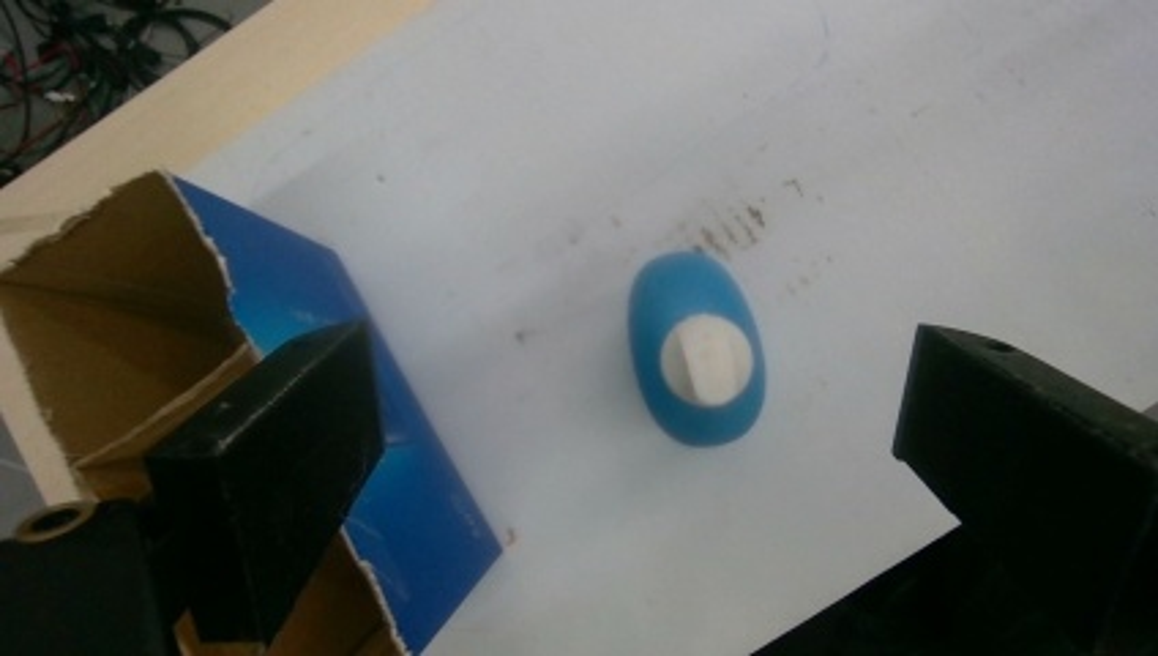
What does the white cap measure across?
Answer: 3.2 cm
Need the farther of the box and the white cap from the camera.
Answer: The box
